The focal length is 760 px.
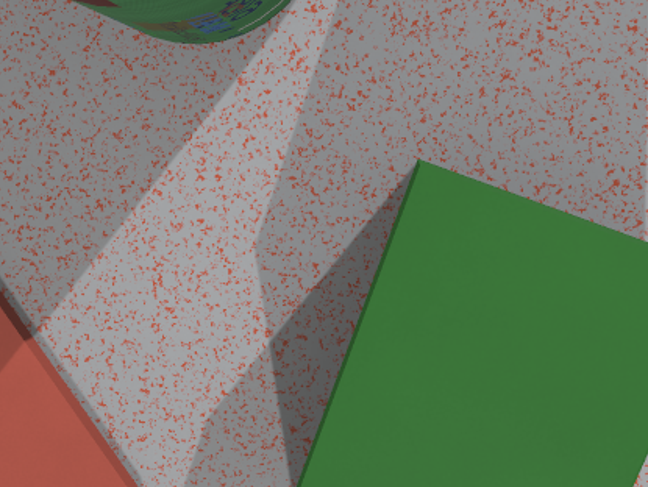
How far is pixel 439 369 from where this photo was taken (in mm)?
140

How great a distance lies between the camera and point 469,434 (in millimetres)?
141

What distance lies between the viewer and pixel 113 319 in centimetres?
20.4

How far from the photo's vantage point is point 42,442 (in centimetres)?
20.5

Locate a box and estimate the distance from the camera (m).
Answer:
(483, 423), 0.140 m

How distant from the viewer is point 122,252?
20.2cm

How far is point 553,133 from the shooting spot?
0.184 metres

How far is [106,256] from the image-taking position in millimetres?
202

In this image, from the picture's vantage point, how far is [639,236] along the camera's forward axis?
7.25 inches
